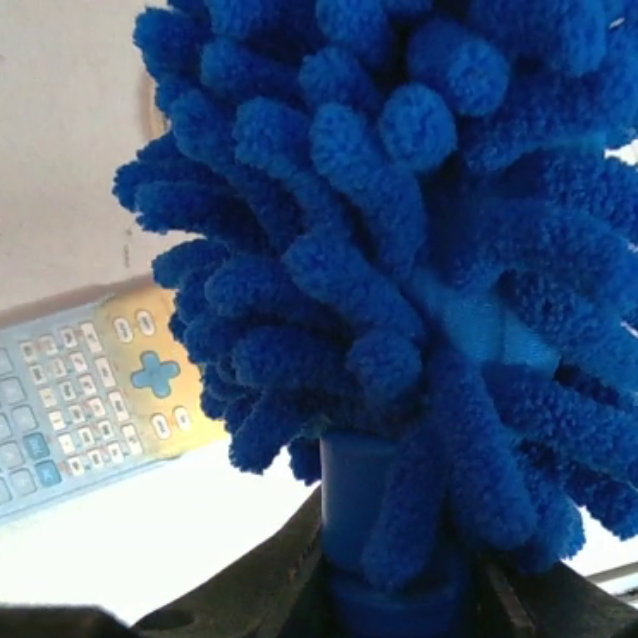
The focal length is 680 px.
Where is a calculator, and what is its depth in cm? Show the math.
Position in the image: (31, 413)
Edge pixels: (22, 324), (83, 490)
Apparent size = √((83 - 22)² + (490 - 324)²) = 177 px
True size ≈ 7.7 cm
Distance = focal length · true size / apparent size = 680 · 7.7 / 177 = 29.6 cm
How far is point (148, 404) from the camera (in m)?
0.31
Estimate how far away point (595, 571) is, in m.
0.40
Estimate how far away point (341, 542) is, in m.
0.10
